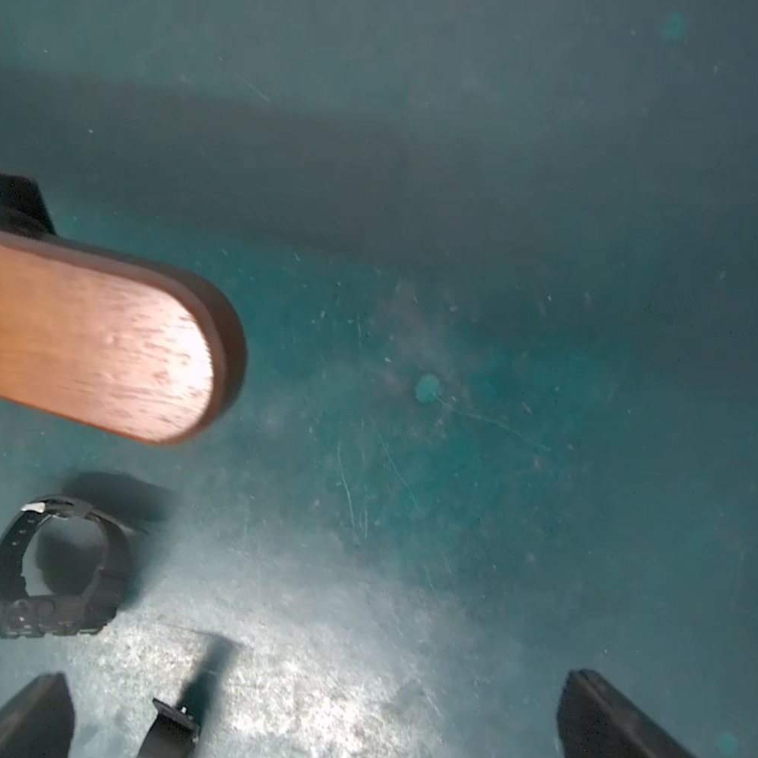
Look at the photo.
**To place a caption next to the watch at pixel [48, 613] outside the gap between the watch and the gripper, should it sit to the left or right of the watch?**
left

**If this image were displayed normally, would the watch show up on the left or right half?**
left

